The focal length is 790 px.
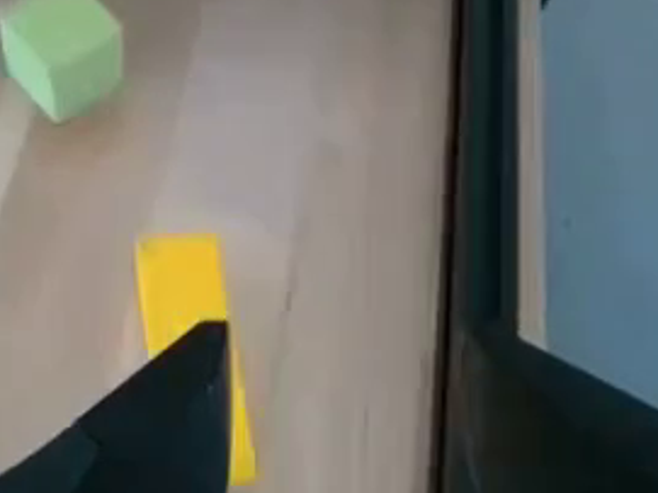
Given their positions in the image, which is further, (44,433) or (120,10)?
(120,10)

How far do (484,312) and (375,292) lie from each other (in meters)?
0.036

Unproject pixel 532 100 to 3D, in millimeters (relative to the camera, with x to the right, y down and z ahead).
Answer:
(76, -55, 304)

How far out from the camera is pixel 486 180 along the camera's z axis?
0.280 metres

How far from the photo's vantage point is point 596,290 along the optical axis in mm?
1196

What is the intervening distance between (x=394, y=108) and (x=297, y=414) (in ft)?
0.406

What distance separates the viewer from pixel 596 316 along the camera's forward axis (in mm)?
1178

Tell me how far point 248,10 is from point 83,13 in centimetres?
7.5

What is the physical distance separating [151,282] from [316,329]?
55 mm

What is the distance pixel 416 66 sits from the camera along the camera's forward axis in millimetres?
312

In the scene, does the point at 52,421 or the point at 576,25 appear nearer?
the point at 52,421

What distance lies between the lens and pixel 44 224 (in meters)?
0.247

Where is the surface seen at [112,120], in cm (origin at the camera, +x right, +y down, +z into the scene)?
(-7.6, -4.4, 27.0)

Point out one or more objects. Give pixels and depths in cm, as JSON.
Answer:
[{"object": "green cube", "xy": [64, 44], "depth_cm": 24.4}, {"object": "yellow bar", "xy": [183, 290], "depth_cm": 23.7}]

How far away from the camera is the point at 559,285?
1.185 m

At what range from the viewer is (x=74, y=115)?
0.875 ft

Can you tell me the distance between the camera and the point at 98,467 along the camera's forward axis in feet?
0.220

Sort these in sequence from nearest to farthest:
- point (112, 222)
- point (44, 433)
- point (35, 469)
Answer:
point (35, 469)
point (44, 433)
point (112, 222)
